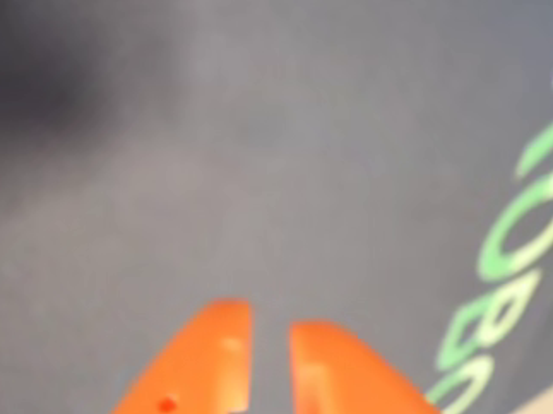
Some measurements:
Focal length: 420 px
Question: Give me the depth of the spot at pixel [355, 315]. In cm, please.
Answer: 26.1 cm from the camera.

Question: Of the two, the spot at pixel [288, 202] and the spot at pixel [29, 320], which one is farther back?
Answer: The more distant is the spot at pixel [288, 202].

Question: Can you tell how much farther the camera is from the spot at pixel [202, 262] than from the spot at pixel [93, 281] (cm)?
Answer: Depth difference is 2.4 cm.

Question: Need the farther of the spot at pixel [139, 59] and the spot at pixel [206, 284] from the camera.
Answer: I think the spot at pixel [206, 284].

